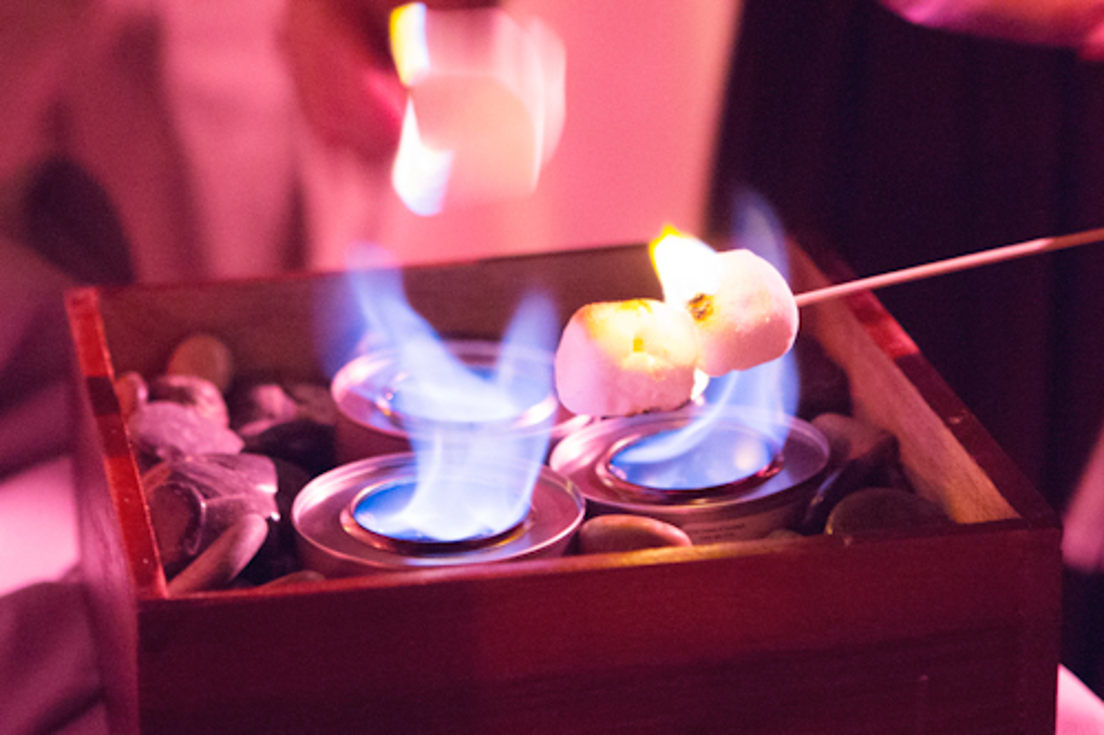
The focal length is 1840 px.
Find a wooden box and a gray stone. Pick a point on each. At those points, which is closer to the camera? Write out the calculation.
Wooden box: at (579, 610), depth: about 47.9 cm
Gray stone: at (206, 502), depth: about 55.3 cm
Compare the depths: 47.9 < 55.3
Closer: wooden box
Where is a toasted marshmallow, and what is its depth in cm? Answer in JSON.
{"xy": [625, 358], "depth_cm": 47.1}
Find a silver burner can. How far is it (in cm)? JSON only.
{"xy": [389, 552], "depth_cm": 52.8}
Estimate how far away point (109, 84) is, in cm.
76.4
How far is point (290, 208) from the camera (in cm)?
80.3
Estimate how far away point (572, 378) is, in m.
0.479
